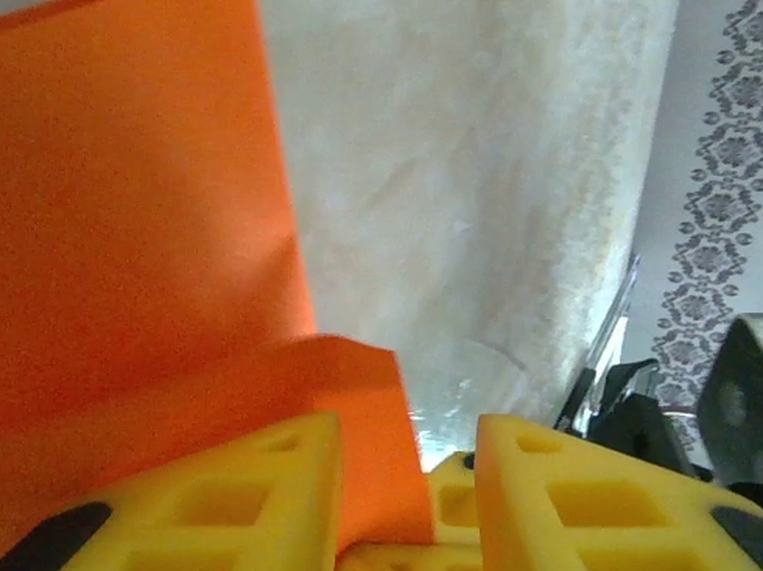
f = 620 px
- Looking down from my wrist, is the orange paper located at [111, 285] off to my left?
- Yes.
